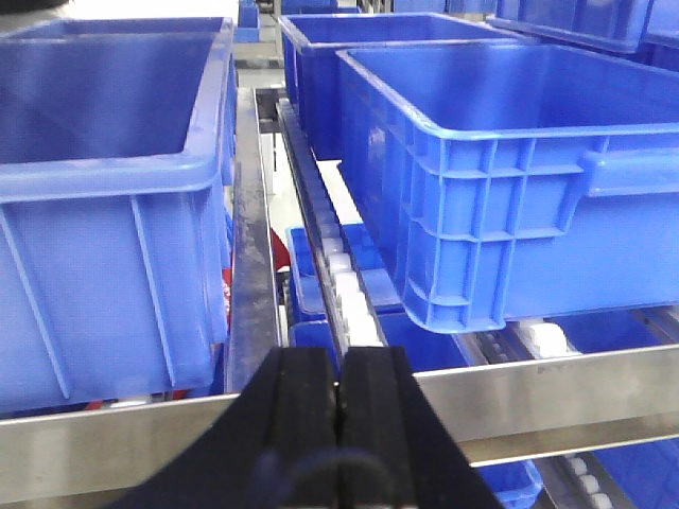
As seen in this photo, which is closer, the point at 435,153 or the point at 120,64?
the point at 435,153

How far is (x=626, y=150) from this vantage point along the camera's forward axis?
1.150 feet

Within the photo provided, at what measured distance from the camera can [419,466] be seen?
7.6 cm

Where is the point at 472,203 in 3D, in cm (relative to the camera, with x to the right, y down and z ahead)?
(10.2, -2.0, 36.1)

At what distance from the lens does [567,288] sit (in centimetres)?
41.4

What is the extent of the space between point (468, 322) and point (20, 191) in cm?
30.6

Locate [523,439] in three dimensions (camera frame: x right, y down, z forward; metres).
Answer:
(0.145, 0.151, 0.383)

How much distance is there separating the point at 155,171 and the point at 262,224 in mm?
264

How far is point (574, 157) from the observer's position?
1.143 feet

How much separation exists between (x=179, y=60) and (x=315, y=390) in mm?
615

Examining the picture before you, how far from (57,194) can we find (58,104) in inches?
17.37

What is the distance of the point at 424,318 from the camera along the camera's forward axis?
403mm

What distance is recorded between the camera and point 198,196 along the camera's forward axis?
29.2 centimetres

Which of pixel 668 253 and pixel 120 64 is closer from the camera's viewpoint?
pixel 668 253

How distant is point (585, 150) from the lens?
1.134 ft

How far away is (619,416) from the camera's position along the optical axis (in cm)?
39.2

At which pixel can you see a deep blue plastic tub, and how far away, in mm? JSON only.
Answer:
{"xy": [508, 191], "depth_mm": 356}

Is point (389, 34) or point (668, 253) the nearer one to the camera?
point (668, 253)
